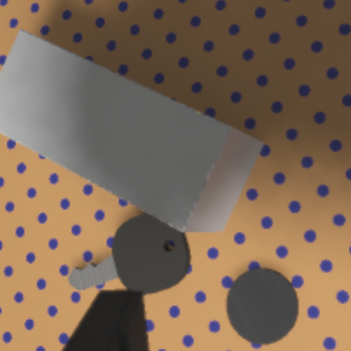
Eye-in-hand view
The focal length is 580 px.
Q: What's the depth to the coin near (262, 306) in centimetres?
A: 18.0 centimeters.
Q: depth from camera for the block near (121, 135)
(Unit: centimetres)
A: 17.2 centimeters.
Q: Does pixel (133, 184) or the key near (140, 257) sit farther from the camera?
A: The key near (140, 257).
